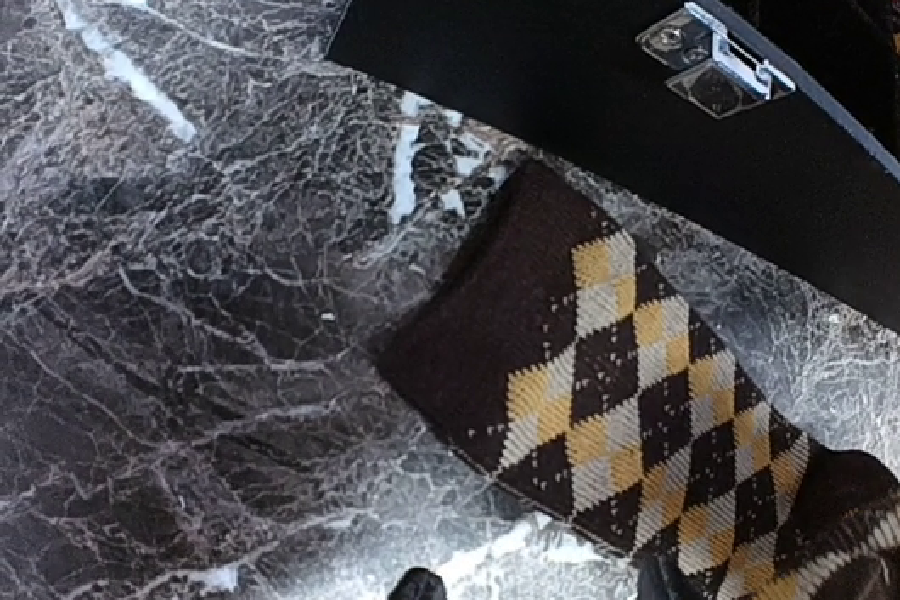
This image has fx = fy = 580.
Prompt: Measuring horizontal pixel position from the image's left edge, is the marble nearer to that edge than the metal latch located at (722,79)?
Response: Yes

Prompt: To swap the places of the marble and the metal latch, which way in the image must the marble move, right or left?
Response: Right

